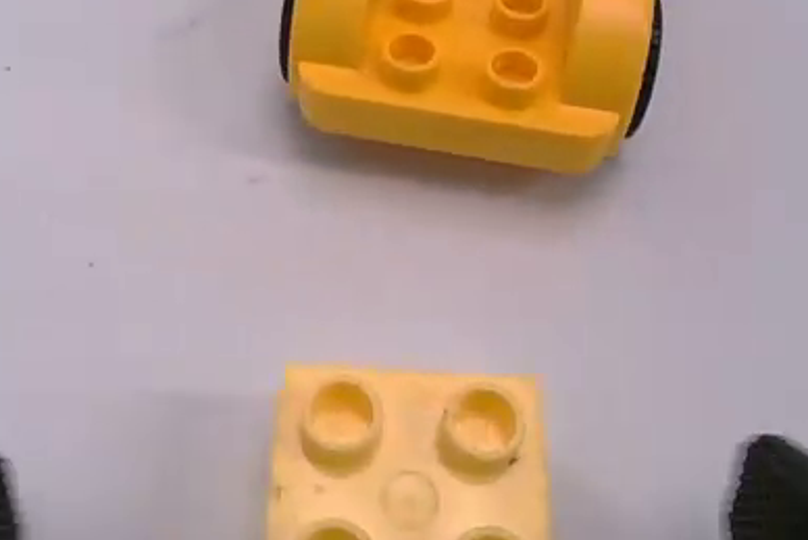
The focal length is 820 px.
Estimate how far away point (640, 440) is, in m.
0.118
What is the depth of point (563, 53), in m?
0.131
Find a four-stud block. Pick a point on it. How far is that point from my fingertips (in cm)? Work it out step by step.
Where the fingertips would meet: at (373, 493), depth ~ 9.5 cm
Four-stud block: at (407, 524), depth ~ 8.8 cm
Forward = object depth - fingertip depth = 8.8 - 9.5 = -0.7 cm
Right of the fingertips ~ 0.4 cm
Down from the fingertips ~ 0.1 cm
Total distance = sqrt(forward**2 + right**2 + down**2) = sqrt((-0.7)**2 + 0.4**2 + 0.1**2) = 0.8 cm
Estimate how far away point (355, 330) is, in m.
0.126
